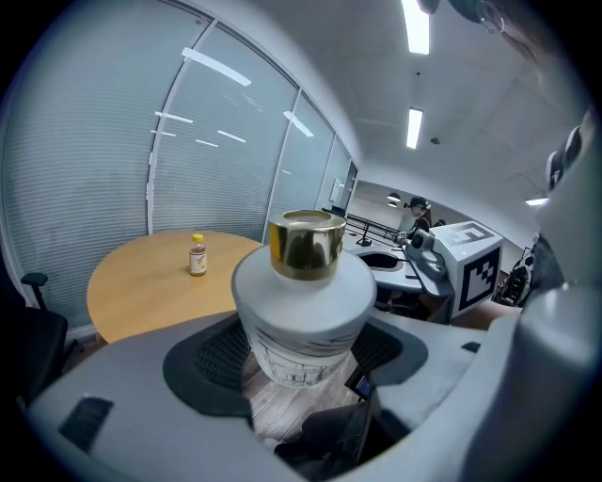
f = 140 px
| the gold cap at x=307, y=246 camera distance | 4.4 centimeters |
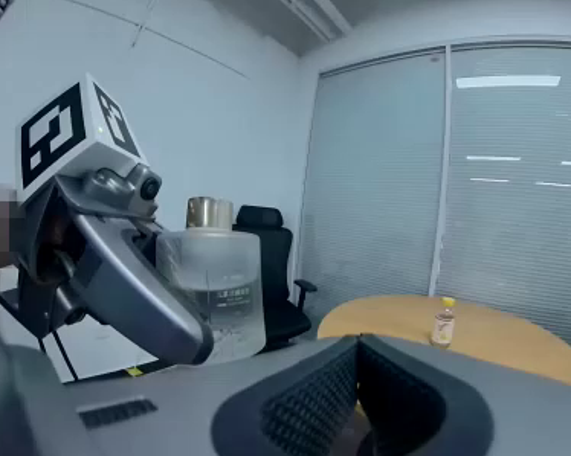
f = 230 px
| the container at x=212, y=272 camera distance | 13.5 centimeters |
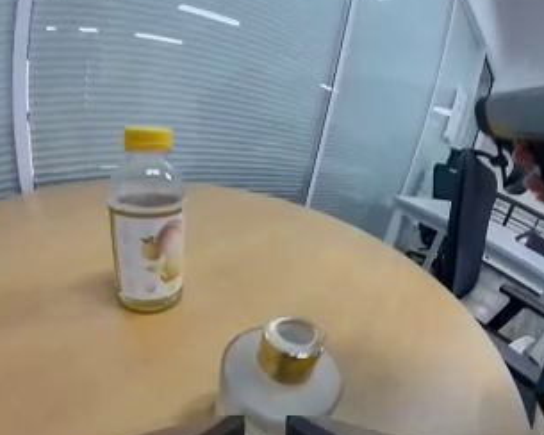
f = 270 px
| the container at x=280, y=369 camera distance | 10.5 centimeters |
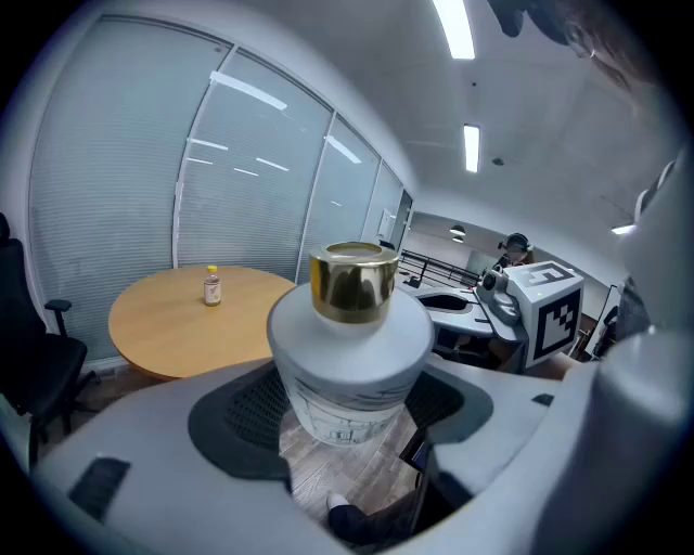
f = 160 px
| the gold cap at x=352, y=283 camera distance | 4.3 centimeters |
